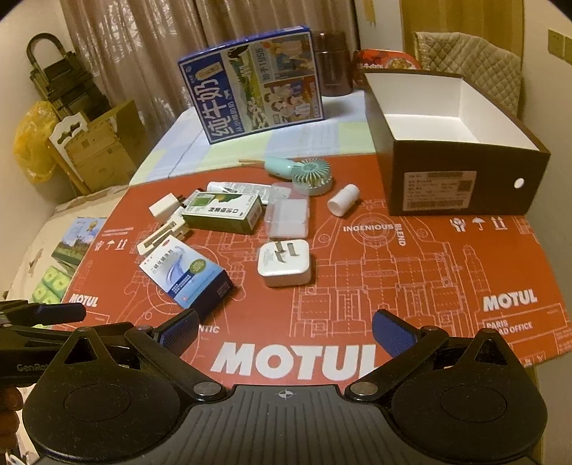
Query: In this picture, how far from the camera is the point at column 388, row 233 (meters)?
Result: 0.330
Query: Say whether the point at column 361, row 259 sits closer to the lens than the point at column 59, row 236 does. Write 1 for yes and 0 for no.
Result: 1
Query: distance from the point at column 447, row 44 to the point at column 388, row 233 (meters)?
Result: 0.707
